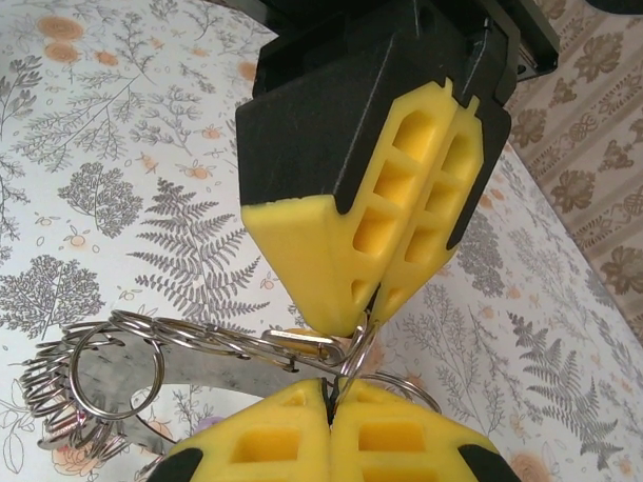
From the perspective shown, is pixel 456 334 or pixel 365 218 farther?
pixel 456 334

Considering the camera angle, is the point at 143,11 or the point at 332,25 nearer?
the point at 332,25

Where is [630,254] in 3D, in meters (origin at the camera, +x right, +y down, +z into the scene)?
(0.417, 0.018, 0.546)

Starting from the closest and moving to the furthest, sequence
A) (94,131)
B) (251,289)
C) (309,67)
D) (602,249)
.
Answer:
(309,67)
(251,289)
(94,131)
(602,249)

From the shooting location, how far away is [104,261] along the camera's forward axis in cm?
29.5

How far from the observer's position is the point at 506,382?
37.6 cm

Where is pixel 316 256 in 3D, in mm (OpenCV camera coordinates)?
(-1, 3, 90)

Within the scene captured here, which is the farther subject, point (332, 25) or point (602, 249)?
point (602, 249)

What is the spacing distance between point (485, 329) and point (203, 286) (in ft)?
0.90

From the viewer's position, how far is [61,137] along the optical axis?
34.1 cm

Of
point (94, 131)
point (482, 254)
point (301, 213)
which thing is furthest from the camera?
point (482, 254)

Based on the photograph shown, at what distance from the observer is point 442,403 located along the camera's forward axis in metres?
0.34

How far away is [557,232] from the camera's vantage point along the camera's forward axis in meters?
0.57

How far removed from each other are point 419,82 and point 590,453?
0.42 meters

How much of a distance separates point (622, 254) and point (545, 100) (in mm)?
277

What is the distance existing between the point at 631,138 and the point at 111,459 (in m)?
0.68

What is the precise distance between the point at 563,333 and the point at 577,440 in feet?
0.39

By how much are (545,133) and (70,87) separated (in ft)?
2.18

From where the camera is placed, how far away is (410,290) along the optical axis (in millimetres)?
110

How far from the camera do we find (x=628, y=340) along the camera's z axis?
0.49m

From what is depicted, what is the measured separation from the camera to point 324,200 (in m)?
0.08

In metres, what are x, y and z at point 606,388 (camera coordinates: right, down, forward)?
(0.300, 0.156, 0.425)

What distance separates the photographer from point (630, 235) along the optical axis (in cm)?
54.7
